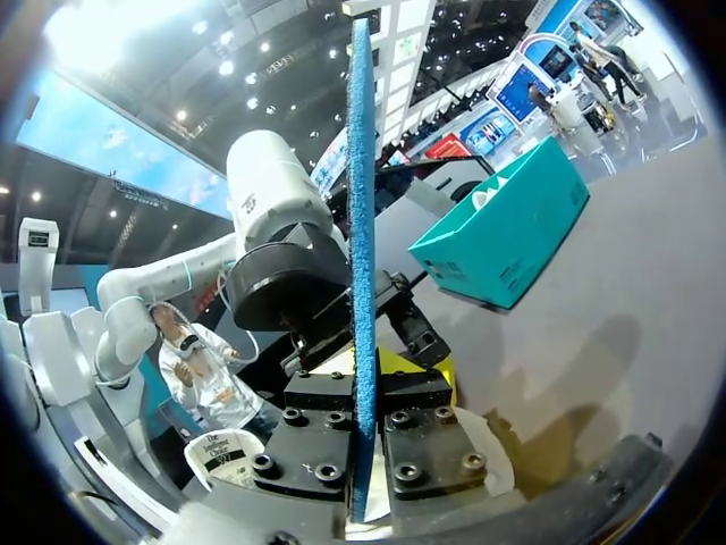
Give me the range from the camera to point (303, 174).
About 0.24 m from the camera.

Say which is more distant from the camera: point (300, 90) or point (216, 86).
Point (300, 90), it's more distant.

Check if point (196, 99) is closer to camera than point (262, 341).
No.

In this image, which is closer: point (428, 147) or point (398, 341)?
Point (398, 341) is the nearer one.

Can you estimate how far point (303, 174) is from point (262, 341)?
About 2.73 m apart.

I need the actual distance from point (428, 147) to point (216, 86), not the on-screen one.
It's about 6.18 m.

Distance, point (398, 341) to point (196, 99)?
Looks like 6.33 m.

